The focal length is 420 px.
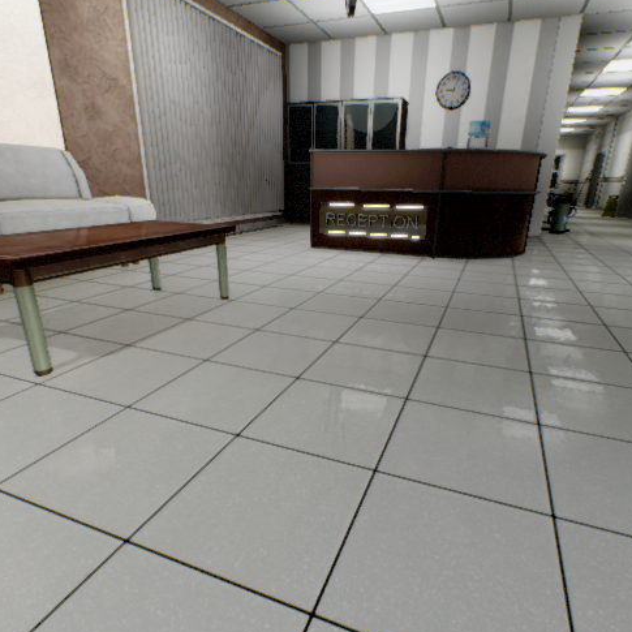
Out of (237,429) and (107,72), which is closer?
(237,429)

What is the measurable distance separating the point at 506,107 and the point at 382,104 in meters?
2.09

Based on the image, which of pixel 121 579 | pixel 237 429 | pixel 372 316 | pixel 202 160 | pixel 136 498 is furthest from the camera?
pixel 202 160

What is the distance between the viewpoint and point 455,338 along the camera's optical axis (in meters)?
2.42

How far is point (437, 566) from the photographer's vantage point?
95 cm

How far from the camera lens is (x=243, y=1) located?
6390 mm

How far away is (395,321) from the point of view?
8.90 ft

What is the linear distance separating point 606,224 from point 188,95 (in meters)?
9.65

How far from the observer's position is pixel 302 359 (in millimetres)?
2108

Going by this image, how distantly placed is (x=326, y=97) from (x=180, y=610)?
8918 millimetres

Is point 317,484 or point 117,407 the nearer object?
point 317,484

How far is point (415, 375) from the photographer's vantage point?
6.33 ft

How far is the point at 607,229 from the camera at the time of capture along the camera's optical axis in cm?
875

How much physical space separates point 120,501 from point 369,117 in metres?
7.73

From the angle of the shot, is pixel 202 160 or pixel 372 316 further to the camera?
pixel 202 160

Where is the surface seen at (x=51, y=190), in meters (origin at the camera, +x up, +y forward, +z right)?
(1.17, 4.07, -2.49)

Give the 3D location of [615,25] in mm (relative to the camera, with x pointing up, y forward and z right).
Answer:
(4664, 6868, 4841)

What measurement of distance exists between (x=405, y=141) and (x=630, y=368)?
6.90 metres

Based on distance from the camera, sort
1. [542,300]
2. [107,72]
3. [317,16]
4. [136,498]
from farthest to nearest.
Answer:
1. [317,16]
2. [107,72]
3. [542,300]
4. [136,498]

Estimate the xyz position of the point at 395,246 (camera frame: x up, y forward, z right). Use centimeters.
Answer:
(84, 517, 99)

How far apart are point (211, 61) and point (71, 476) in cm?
657

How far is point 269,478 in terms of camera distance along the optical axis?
4.06 ft

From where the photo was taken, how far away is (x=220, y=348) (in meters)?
2.23
